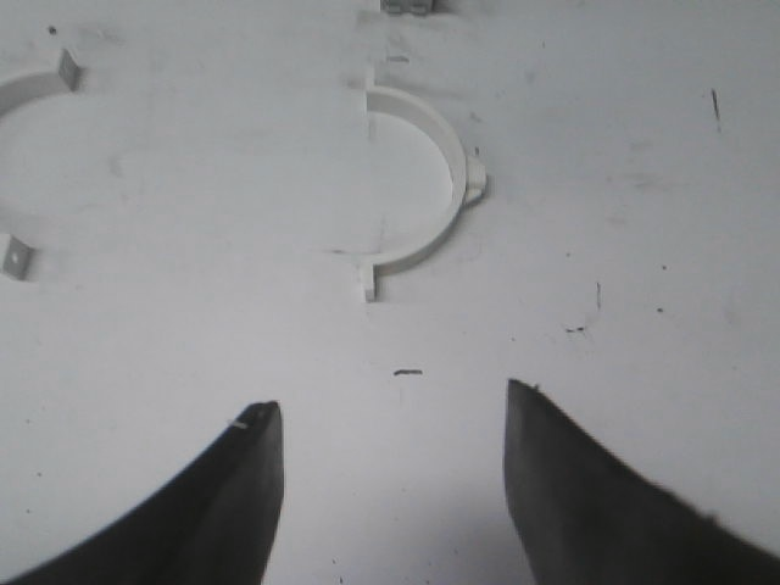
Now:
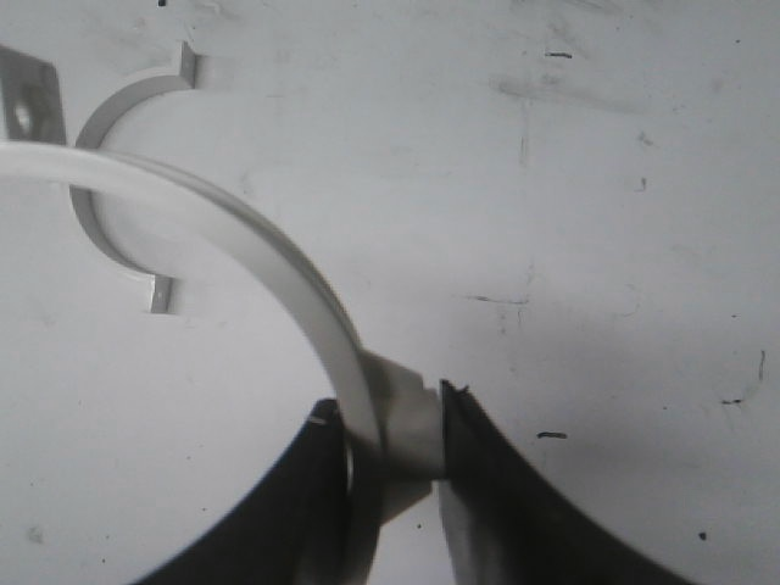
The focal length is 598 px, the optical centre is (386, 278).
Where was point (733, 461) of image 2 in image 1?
[586, 386]
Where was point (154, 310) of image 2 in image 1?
[7, 269]
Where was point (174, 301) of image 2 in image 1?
[32, 269]
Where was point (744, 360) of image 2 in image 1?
[582, 292]
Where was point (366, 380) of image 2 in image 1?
moved
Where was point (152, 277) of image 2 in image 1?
[7, 236]
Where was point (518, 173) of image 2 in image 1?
[367, 148]
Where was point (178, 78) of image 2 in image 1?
[57, 78]
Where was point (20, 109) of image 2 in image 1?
out of view
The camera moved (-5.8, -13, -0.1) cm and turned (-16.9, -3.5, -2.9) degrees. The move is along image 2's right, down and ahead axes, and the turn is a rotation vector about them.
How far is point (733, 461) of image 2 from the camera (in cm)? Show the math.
Match in image 1: (586, 386)
Lens distortion: small
Corrected for the turn = (586, 386) rotated by (16.9, 3.5, 2.9) degrees = (624, 220)
Disparity in y = 220 − 461 = -241 px
Pixels from centre = 220 − 278 = -58 px
Depth = (focal length × move down − pixels from centre × move ahead) / disparity = (598 × (-13) − (-58) × (-0.1)) / (-241) = (-7774 − 5.8) / (-241) = -7779.8 / (-241) = 32.3 cm
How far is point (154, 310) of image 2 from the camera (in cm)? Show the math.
Match in image 1: (7, 269)
Lens distortion: small
Corrected for the turn = (7, 269) rotated by (16.9, 3.5, 2.9) degrees = (43, 71)
Disparity in y = 71 − 310 = -239 px
Pixels from centre = 71 − 278 = -207 px
Depth = (focal length × move down − pixels from centre × move ahead) / disparity = (598 × (-13) − (-207) × (-0.1)) / (-239) = (-7774 − 20.7) / (-239) = -7794.7 / (-239) = 32.6 cm
